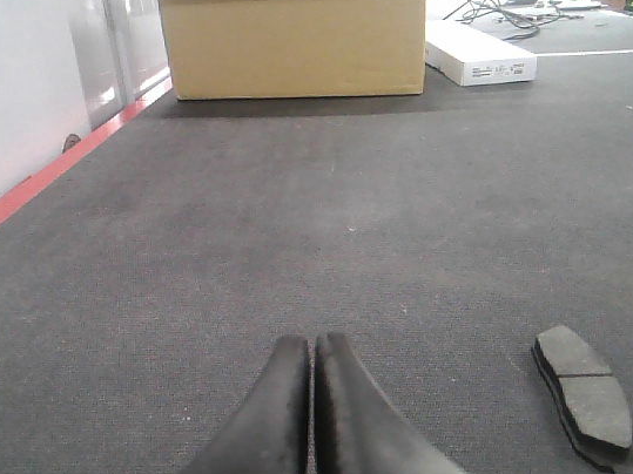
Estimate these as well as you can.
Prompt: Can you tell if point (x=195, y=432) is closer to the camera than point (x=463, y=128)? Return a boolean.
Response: true

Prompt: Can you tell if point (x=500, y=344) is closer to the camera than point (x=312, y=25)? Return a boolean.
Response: true

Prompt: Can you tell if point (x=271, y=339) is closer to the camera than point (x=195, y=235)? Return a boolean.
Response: true

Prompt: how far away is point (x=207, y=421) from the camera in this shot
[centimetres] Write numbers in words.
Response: thirty-five centimetres

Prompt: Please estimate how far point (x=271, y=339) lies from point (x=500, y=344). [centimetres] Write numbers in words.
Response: sixteen centimetres

